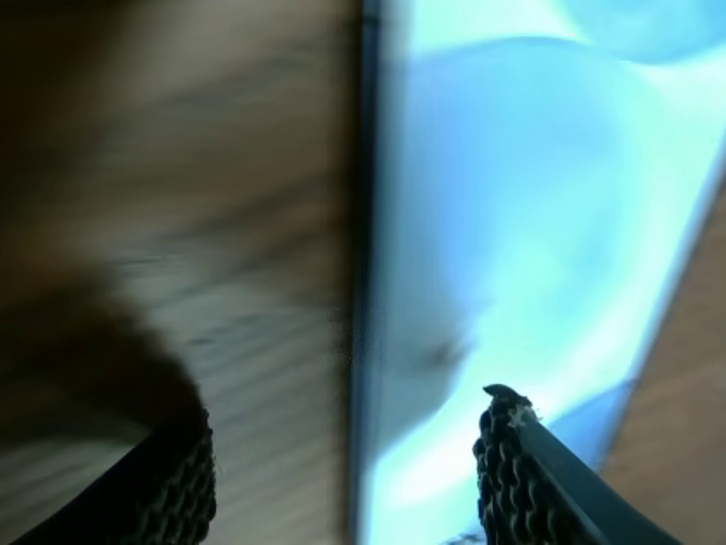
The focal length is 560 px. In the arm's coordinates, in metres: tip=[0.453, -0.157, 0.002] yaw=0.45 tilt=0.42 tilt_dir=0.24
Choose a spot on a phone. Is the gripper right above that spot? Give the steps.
Phone: pixel (571, 40)
Going straight down, the gripper lands at: (303, 396)
Offset right in the picture ≈ 0.037 m
Offset up in the picture ≈ 0.062 m
Picture right, in the arm's axes = (cos(yaw), sin(yaw)) = (cos(0.45), sin(0.45)) = (0.900, 0.435)
Picture up, in the arm's axes = (-sin(yaw), cos(yaw)) = (-0.435, 0.900)
Move = offset right × picture right + offset up × picture up = 0.037 × (0.900, 0.435) + 0.062 × (-0.435, 0.900) = (0.006, 0.072) m
New position = tip + move = (0.453, -0.157) + (0.006, 0.072) = (0.459, -0.085) m
Length of the move = √(0.006² + 0.072²) = 0.072 m
Lined up (within 0.02 m)? 0.072 ≥ 0.02, so no
